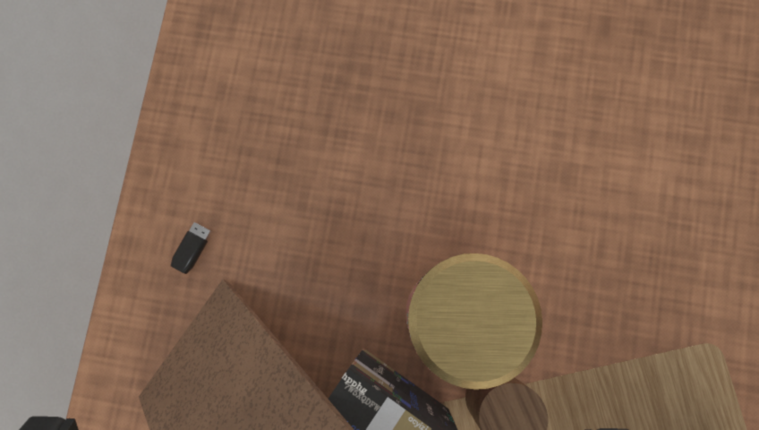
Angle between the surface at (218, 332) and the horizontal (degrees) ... 48°
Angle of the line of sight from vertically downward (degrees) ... 9°
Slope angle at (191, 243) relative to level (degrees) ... 0°
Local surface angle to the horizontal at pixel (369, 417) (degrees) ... 0°
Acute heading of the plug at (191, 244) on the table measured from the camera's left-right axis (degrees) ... 62°
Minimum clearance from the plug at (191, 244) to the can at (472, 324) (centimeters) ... 14.9 centimeters
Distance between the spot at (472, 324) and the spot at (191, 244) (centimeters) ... 22.1 centimeters
